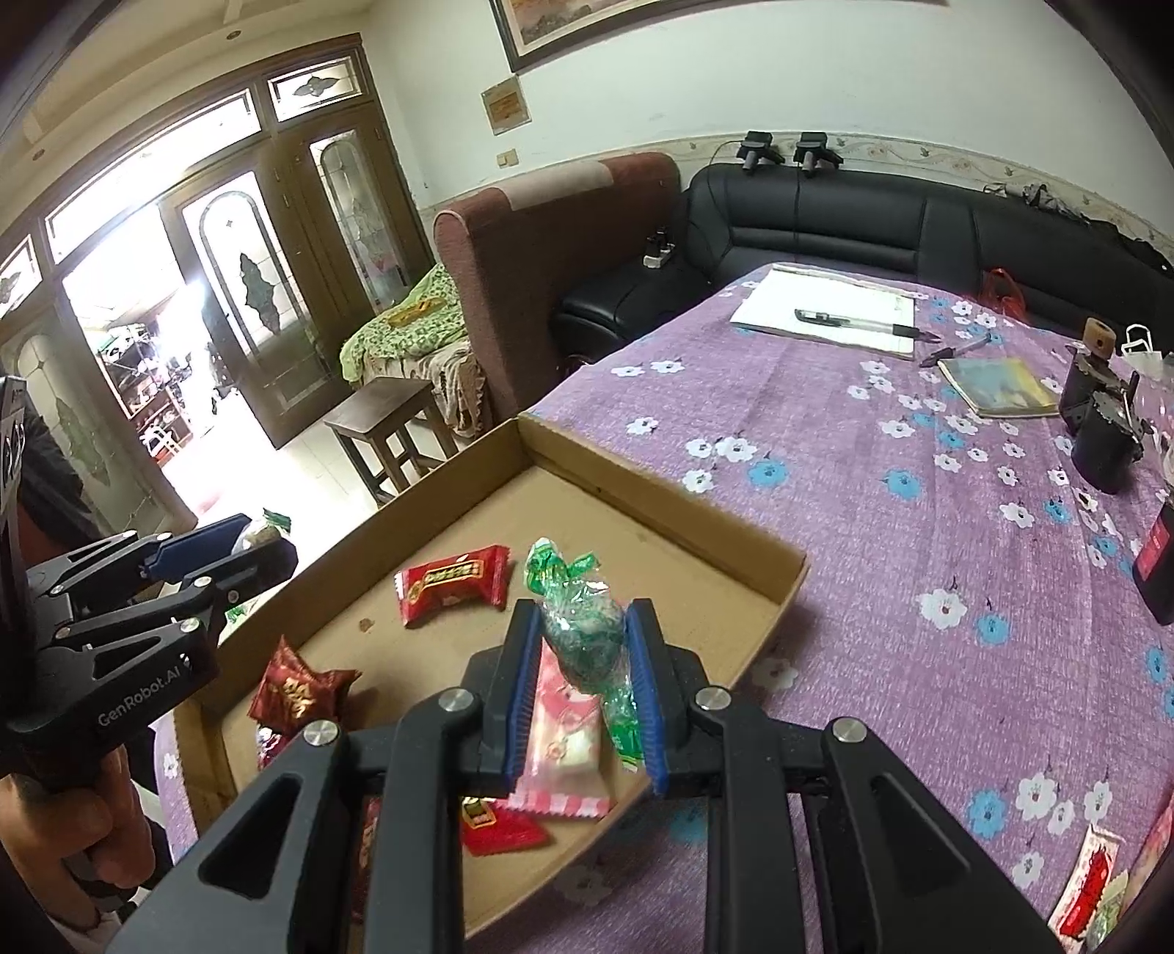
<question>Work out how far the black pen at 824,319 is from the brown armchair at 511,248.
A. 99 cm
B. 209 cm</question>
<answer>A</answer>
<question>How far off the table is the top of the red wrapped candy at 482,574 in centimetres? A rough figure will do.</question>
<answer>2 cm.</answer>
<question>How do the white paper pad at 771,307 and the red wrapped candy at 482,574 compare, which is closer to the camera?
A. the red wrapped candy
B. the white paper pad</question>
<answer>A</answer>
